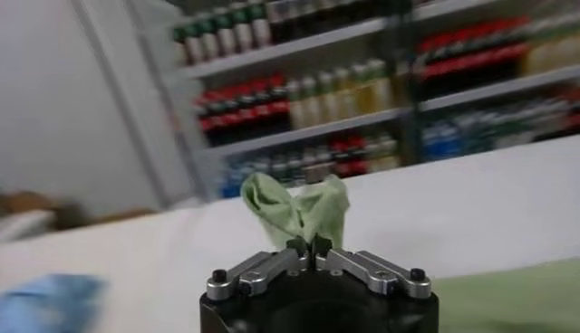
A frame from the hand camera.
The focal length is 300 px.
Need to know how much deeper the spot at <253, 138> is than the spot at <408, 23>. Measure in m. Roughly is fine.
0.3m
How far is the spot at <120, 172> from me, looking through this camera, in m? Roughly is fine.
2.0m
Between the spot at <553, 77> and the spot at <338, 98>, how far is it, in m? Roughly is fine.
0.9m
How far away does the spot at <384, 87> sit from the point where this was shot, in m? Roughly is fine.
1.3m
